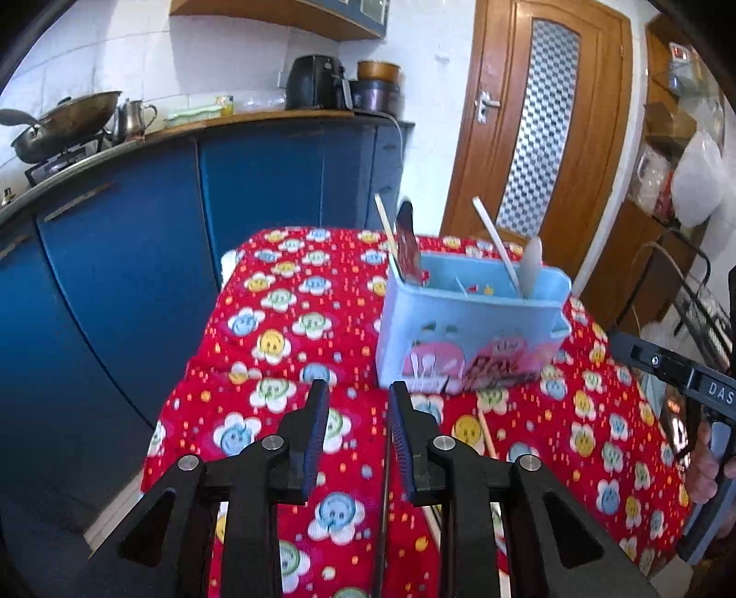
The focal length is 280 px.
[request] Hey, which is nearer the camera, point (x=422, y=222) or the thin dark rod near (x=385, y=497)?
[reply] thin dark rod near (x=385, y=497)
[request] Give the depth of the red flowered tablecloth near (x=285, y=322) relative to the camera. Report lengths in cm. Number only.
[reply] 30.1
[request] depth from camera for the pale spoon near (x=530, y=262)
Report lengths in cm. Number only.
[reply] 21.4
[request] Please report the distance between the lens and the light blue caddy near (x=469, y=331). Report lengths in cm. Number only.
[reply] 20.8
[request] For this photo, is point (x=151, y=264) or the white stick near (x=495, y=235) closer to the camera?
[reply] white stick near (x=495, y=235)
